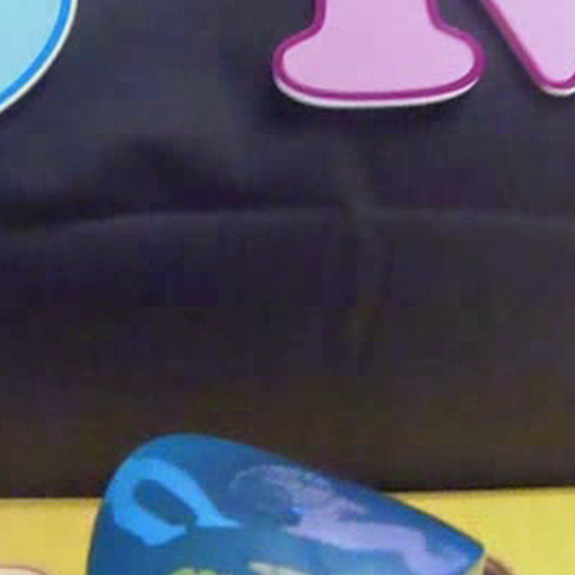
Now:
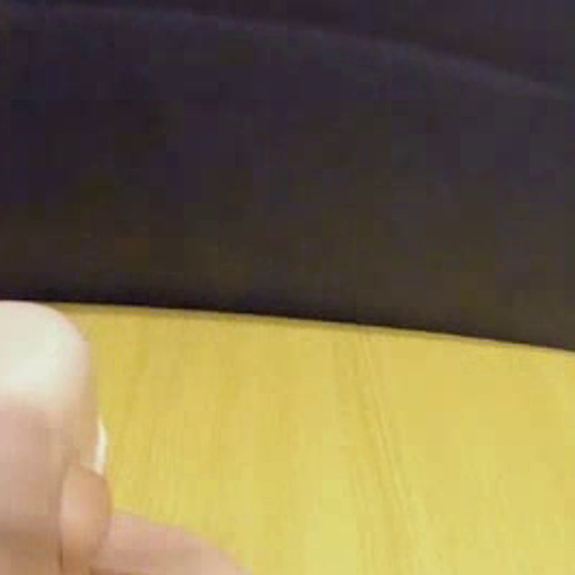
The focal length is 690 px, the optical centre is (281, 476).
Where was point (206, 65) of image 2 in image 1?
[524, 264]
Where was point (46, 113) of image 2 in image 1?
[392, 311]
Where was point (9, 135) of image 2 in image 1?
[359, 331]
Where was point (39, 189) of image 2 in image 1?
[383, 380]
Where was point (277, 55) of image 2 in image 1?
out of view
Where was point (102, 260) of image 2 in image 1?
[434, 443]
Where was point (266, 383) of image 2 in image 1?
out of view
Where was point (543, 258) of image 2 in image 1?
out of view
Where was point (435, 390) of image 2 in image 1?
out of view
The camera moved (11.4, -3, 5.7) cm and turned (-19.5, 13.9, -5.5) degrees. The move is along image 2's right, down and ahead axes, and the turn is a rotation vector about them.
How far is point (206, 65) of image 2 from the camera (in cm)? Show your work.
Match in image 1: (524, 264)
Lens distortion: too large to triangulate
Depth ≈ 28.2 cm
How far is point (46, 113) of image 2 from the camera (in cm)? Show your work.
Match in image 1: (392, 311)
Lens distortion: too large to triangulate
Depth ≈ 30.0 cm
